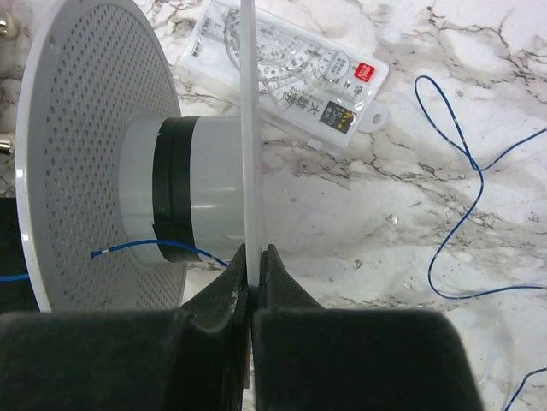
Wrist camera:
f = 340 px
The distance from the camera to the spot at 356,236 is 27.4 cm.
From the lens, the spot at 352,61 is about 26.9 cm away.
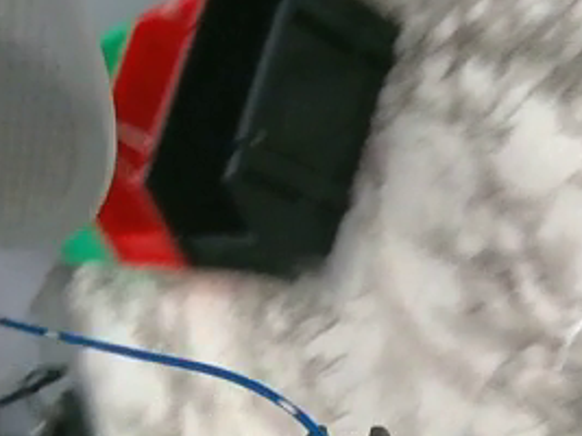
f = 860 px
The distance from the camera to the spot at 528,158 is 38.6 cm.
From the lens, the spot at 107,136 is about 18.7 cm away.
